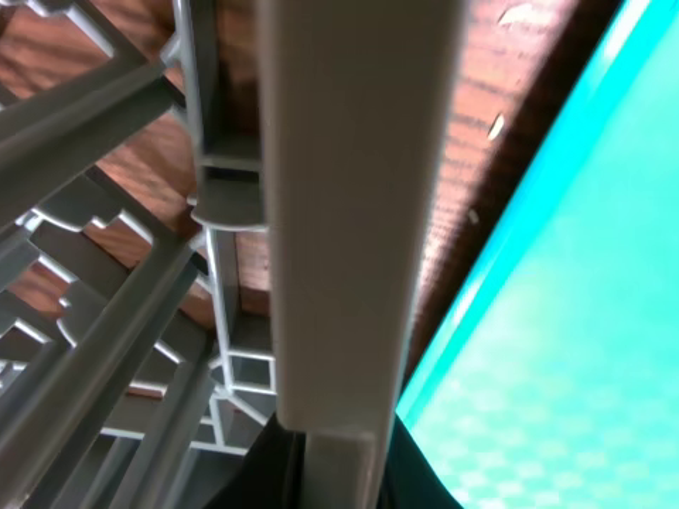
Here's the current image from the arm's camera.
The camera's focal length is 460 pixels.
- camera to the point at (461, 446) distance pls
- ~20.5 centimetres
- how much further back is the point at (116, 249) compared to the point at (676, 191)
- ~3.2 centimetres
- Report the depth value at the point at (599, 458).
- ~20.4 centimetres
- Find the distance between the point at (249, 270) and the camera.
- ~15.1 centimetres
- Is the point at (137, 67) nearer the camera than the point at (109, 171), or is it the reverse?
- the point at (137, 67)
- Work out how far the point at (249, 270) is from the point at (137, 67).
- ~6.8 centimetres
